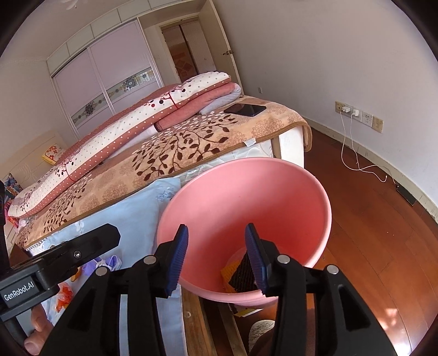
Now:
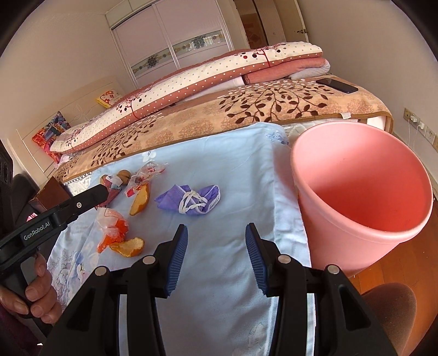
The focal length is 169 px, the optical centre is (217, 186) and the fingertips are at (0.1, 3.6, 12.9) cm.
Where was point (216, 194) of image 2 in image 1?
[115, 262]
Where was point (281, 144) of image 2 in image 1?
[169, 201]
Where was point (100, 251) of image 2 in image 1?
[58, 310]
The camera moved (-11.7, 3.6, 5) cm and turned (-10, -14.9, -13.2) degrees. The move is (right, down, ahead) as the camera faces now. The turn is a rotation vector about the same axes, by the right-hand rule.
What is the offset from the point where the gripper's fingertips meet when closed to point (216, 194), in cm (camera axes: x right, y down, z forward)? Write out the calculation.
In image 1: (115, 262)
Lens distortion: too large to triangulate
Depth ≈ 21.6 cm
Right of the camera = (x − centre x) × depth ÷ focal length = (216 − 217) × 21.6 ÷ 169 = -0.1 cm
Down from the camera = (y − centre y) × depth ÷ focal length = (194 − 186) × 21.6 ÷ 169 = 1.0 cm
Offset = (right, down, depth) − fingertips = (-0.1, 1.0, 21.6) − (0.1, 3.6, 12.9) = (-0.2, -2.6, 8.7) cm
Between the fingers? no
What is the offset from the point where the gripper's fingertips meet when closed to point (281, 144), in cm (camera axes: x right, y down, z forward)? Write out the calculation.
In image 1: (169, 201)
Lens distortion: too large to triangulate
Depth ≈ 27.4 cm
Right of the camera ≈ 11.1 cm
Down from the camera ≈ -7.3 cm
Offset = (right, down, depth) − fingertips = (11.1, -7.3, 27.4) − (0.1, 3.6, 12.9) = (11.0, -10.9, 14.5) cm
Between the fingers? no
